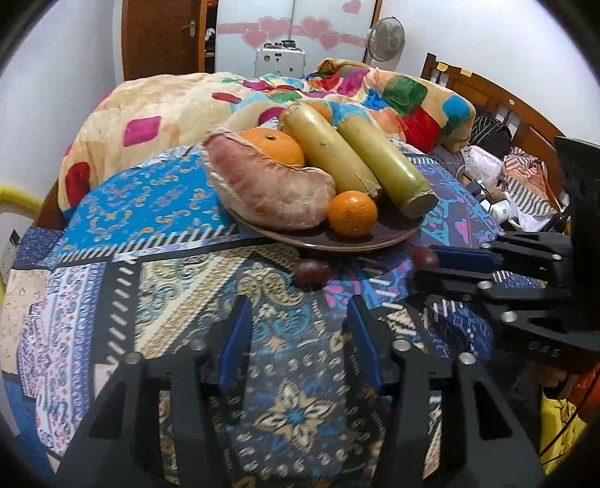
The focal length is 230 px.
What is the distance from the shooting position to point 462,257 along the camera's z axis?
0.130 meters

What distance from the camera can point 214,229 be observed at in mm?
172

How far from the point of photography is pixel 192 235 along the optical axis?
0.546 ft

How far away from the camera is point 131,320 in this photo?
11.3 cm

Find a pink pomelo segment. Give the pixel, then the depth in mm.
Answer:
(270, 188), 138 mm

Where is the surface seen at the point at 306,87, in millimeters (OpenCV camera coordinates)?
(23, -671, 841)

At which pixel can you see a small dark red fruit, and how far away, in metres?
(425,255), 0.139 metres

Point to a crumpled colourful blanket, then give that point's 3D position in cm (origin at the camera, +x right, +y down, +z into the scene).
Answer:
(168, 101), at (-34.2, -36.2, 44.1)

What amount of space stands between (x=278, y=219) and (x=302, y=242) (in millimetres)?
21

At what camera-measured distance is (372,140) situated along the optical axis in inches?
6.92

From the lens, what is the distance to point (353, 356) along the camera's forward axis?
116mm

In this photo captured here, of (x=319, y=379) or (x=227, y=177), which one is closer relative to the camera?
(x=319, y=379)

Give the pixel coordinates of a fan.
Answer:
(385, 38)

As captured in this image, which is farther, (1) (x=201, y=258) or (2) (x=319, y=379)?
(1) (x=201, y=258)

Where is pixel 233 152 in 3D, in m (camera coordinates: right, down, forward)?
(-0.041, -0.054, 0.127)

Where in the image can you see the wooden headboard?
(506, 101)

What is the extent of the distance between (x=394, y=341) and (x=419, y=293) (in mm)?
88

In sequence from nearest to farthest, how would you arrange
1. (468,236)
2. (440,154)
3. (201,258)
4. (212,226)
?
(201,258)
(212,226)
(468,236)
(440,154)

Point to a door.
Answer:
(164, 38)

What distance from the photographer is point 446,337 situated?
4.84 inches

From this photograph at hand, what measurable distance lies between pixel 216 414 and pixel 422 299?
0.148m

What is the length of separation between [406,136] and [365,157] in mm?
488

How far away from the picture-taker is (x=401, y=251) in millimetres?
174
